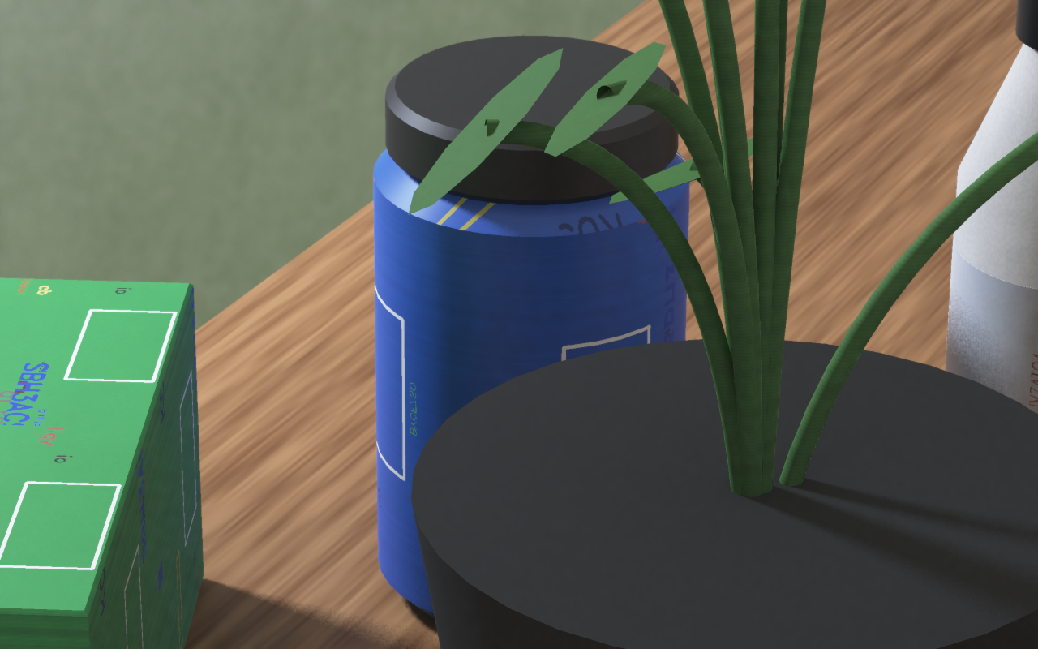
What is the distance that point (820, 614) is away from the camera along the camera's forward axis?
0.60 metres

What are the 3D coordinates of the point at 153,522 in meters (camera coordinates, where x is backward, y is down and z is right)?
(-0.743, 0.040, -0.074)

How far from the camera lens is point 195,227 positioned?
54.68 inches

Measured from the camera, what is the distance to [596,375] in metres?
0.67

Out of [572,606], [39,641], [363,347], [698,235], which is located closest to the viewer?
[572,606]

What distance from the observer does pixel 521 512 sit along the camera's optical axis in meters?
0.63

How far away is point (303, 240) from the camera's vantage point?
1.47 m

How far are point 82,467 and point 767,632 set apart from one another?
0.582ft

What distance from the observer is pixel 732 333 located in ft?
2.02

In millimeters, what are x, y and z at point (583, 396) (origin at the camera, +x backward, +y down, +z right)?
(-667, 13, 12)

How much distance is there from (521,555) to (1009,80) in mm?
198

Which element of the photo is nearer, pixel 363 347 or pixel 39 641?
pixel 39 641

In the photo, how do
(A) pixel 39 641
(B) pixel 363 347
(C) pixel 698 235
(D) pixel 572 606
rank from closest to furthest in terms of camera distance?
(D) pixel 572 606 < (A) pixel 39 641 < (B) pixel 363 347 < (C) pixel 698 235

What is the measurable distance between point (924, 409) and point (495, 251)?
0.12 metres

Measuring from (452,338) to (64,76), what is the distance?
21.43 inches

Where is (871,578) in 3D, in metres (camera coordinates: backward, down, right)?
(-0.607, 0.042, 0.058)

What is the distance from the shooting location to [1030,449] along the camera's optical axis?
2.129 ft

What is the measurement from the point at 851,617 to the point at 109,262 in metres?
0.77

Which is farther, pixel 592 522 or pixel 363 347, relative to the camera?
pixel 363 347

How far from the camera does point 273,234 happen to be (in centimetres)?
144.6

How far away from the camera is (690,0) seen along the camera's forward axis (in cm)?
116.0

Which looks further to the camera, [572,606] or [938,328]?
[938,328]

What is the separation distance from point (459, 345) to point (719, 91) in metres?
0.18
